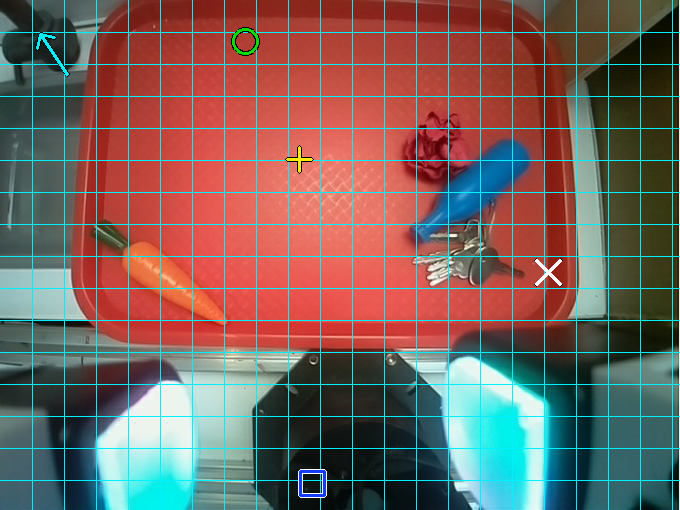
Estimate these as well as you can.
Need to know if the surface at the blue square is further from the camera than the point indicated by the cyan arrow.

No

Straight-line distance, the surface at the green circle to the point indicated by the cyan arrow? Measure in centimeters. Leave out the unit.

17.5

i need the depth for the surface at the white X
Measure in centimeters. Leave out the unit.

29.5

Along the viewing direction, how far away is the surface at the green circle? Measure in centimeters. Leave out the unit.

29.7

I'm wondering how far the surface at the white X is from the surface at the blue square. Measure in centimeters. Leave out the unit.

25.3

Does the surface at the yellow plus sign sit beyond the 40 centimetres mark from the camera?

No

